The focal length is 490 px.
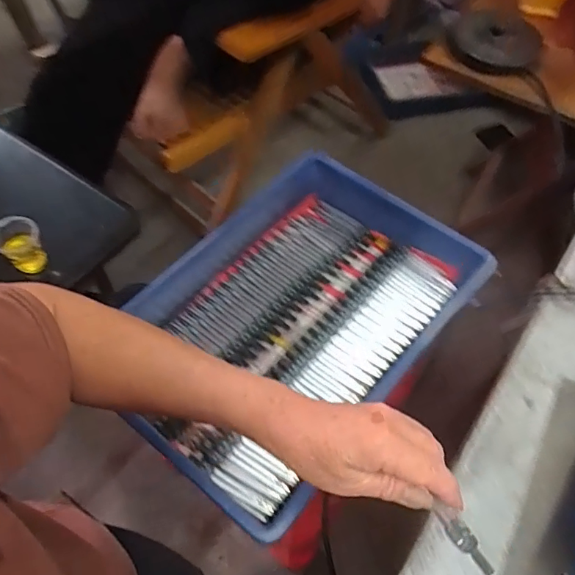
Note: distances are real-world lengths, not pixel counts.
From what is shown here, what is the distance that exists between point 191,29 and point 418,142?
80.2 centimetres

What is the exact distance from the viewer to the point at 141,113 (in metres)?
1.010

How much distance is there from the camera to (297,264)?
0.663m

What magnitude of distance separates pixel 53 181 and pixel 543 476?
673mm

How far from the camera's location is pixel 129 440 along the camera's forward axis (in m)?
0.943

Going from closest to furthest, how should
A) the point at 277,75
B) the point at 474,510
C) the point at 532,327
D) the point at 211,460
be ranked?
1. the point at 474,510
2. the point at 532,327
3. the point at 211,460
4. the point at 277,75

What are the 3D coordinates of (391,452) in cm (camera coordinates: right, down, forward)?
(6.3, 10.0, 28.9)

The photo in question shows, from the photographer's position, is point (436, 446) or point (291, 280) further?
point (291, 280)

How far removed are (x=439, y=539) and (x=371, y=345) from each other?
0.280 m

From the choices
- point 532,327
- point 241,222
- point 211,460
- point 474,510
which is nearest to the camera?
point 474,510

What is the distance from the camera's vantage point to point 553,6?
846 millimetres

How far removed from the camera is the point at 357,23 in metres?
1.073

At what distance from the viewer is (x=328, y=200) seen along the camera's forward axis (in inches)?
28.30

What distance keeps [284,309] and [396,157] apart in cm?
106.0

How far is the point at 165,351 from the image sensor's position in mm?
337

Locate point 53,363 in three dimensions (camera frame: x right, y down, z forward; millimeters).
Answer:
(-147, 49, 303)

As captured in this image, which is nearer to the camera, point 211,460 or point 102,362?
point 102,362

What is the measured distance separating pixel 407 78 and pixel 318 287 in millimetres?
1110

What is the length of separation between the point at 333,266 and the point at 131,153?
32.83 inches

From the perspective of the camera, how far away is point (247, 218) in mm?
667

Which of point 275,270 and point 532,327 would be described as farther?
point 275,270

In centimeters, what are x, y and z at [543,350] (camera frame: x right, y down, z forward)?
(21.8, 5.6, 42.4)

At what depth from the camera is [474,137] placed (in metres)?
1.507
